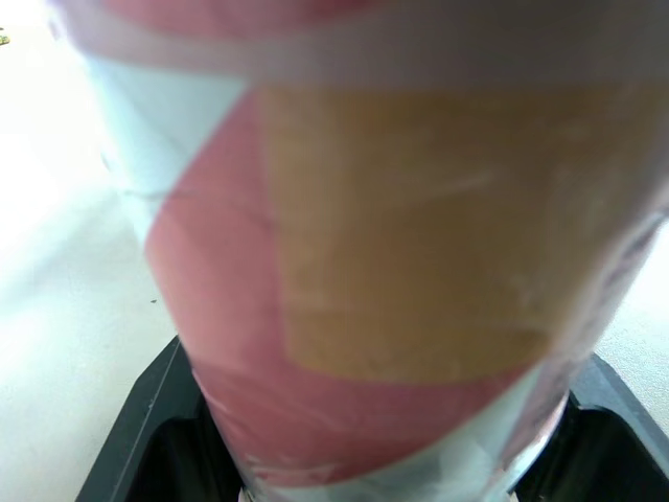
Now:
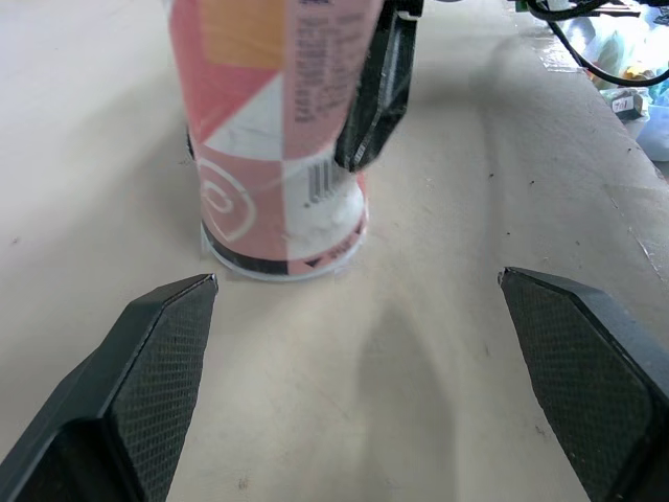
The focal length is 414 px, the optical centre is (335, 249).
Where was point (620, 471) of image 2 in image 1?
on the gripper
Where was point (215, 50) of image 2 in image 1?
moved
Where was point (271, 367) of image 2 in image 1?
out of view
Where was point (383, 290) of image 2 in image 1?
out of view
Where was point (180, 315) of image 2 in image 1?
on the gripper
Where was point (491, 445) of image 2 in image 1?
out of view
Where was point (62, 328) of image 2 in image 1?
out of view
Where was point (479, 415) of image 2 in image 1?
out of view
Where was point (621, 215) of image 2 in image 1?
out of view
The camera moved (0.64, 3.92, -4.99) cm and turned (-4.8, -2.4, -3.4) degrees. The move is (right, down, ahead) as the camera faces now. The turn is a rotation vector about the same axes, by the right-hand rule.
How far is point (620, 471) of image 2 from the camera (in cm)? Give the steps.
In image 1: it moves with the camera, so can't triangulate
Estimated depth ≈ 6.2 cm
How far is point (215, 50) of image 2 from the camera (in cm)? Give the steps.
In image 1: it moved, so can't triangulate
Estimated depth ≈ 8.7 cm
